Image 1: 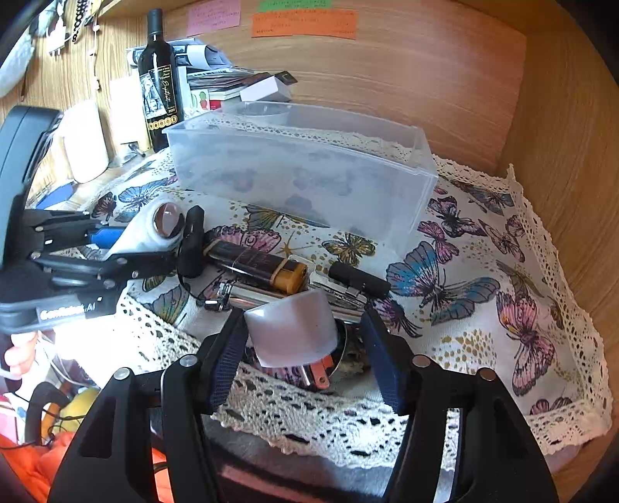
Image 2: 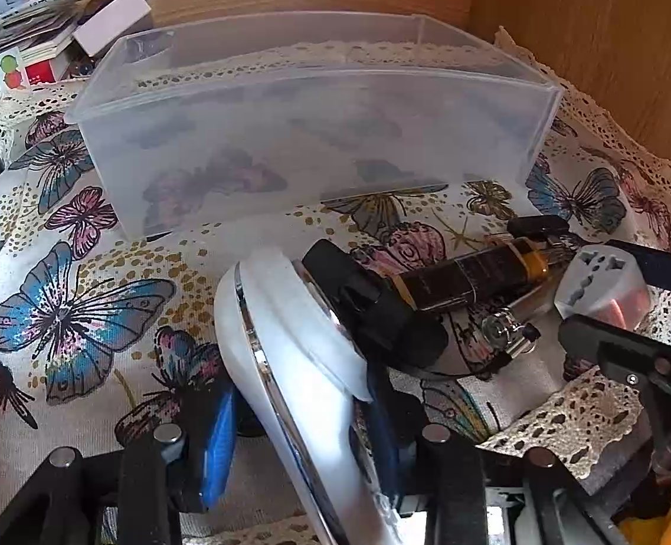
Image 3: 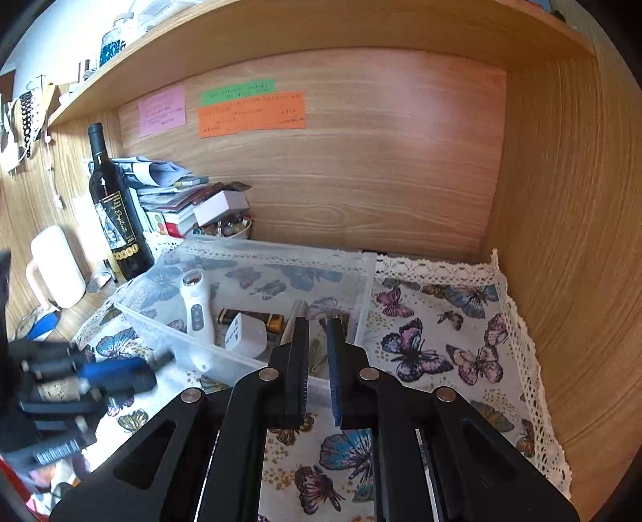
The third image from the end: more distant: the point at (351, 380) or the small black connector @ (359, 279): The small black connector @ (359, 279)
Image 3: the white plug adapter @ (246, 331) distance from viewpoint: 21.5 centimetres
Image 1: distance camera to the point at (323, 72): 34.3 centimetres
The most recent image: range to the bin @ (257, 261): 38.4 centimetres
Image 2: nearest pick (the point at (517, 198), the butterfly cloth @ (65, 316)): The butterfly cloth @ (65, 316)
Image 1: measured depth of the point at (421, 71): 28.0 centimetres
